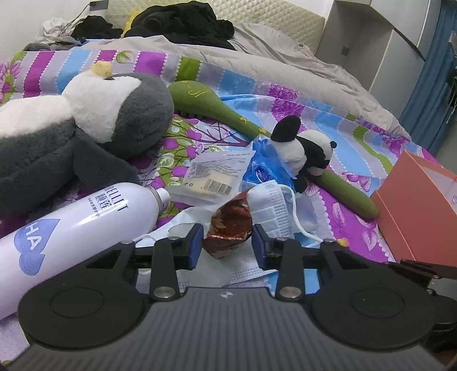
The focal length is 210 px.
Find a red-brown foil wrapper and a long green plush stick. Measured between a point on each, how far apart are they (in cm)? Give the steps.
Red-brown foil wrapper: at (230, 227), depth: about 16.1 cm
Long green plush stick: at (192, 97), depth: about 36.1 cm
Offset in the image plane: about 19.6 cm
Depth offset = 36.1 - 16.1 = 20.0 cm
Straight-line distance = sqrt(offset in the image plane^2 + depth offset^2) = sqrt(19.6^2 + 20.0^2) = 28.0 cm
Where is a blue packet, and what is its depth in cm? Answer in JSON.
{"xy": [265, 166], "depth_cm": 22.5}
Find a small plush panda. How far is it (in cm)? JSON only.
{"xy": [307, 151], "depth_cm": 25.4}
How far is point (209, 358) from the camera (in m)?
0.035
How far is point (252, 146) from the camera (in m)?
0.289
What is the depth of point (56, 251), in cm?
11.0
